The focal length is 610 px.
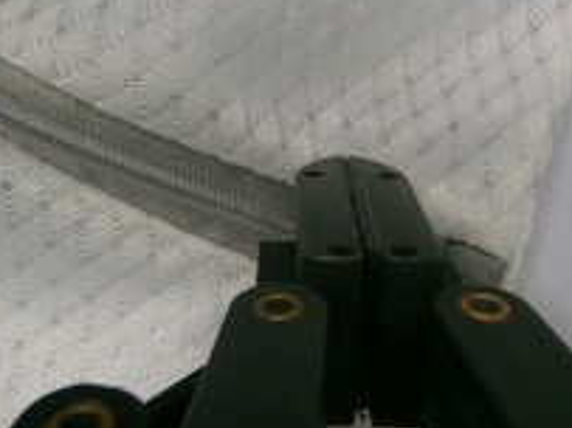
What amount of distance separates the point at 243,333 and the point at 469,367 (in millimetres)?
23

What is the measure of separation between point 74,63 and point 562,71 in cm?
10.3

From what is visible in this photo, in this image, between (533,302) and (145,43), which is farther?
(145,43)

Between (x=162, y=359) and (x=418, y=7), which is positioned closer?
(x=162, y=359)

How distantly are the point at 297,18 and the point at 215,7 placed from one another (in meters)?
0.02

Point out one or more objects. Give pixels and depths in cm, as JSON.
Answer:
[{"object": "zipper", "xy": [119, 153], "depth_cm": 11.5}]

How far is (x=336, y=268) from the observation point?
0.248 ft

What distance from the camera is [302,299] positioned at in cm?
7.1

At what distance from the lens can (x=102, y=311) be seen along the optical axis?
121 mm

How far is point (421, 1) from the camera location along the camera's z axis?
5.18 inches

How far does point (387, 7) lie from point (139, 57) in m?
0.06

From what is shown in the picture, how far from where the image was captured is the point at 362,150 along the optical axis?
0.13 metres

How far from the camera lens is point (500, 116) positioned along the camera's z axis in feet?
0.40

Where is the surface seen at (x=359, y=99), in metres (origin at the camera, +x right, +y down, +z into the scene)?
(0.016, -0.024, 0.129)

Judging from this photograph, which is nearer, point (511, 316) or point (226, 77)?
point (511, 316)

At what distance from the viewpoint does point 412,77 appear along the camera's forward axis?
0.13 m

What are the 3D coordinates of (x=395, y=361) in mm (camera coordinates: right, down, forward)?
(14, 18, 77)

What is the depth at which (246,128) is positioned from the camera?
0.412 feet
